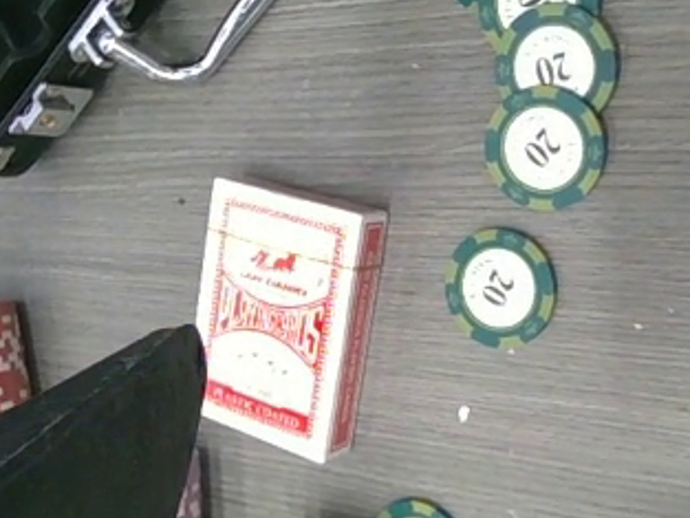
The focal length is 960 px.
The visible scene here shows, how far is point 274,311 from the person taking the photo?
1.140 ft

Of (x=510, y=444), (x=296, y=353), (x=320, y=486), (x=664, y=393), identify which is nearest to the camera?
(x=664, y=393)

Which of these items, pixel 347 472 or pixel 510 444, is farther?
pixel 347 472

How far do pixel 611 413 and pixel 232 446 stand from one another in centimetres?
16.0

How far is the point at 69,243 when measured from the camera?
43.2cm

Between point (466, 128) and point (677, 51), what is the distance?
75 mm

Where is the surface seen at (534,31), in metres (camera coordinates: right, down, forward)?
(0.060, -0.071, 0.294)

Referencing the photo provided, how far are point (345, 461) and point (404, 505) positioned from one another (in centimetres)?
3.0

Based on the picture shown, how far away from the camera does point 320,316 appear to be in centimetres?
33.6

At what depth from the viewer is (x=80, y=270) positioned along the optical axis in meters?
0.43

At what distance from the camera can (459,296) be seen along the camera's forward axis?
0.32 meters

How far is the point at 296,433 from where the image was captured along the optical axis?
0.35m

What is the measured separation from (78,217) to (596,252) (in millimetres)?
234

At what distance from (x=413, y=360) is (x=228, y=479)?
10.3 cm

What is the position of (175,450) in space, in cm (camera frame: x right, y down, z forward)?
(-2.4, 2.8, 14.4)

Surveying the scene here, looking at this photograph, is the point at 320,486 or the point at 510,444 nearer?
the point at 510,444

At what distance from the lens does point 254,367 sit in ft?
1.16

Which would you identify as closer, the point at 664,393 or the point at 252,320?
the point at 664,393

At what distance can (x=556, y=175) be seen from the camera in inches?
11.70

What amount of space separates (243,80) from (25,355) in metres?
0.17

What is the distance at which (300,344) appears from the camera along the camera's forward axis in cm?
34.2

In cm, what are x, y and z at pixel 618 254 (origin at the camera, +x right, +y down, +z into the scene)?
(8.6, -0.1, 29.2)

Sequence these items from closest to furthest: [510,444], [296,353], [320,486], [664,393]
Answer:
[664,393], [510,444], [296,353], [320,486]
